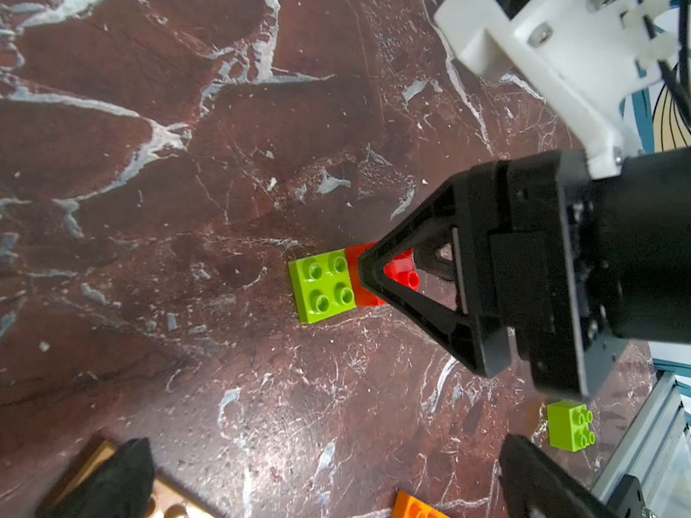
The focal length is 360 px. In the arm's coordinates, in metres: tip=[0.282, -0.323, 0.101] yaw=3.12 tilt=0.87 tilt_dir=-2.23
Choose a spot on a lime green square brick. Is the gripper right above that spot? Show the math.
Lime green square brick: pixel (321, 279)
Where the gripper would land: (215, 398)
Offset right in the picture ≈ 0.048 m
Offset up in the picture ≈ 0.052 m
Picture right, in the arm's axes = (cos(yaw), sin(yaw)) = (cos(3.12), sin(3.12)) = (-1.000, 0.022)
Picture up, in the arm's axes = (-sin(yaw), cos(yaw)) = (-0.022, -1.000)
Move = offset right × picture right + offset up × picture up = 0.048 × (-1.000, 0.022) + 0.052 × (-0.022, -1.000) = (-0.049, -0.051) m
New position = tip + move = (0.282, -0.323) + (-0.049, -0.051) = (0.233, -0.374) m
Distance to move = √((-0.049)² + (-0.051)²) = 0.071 m
Lined up (within 0.02 m)? 0.071 ≥ 0.02, so no
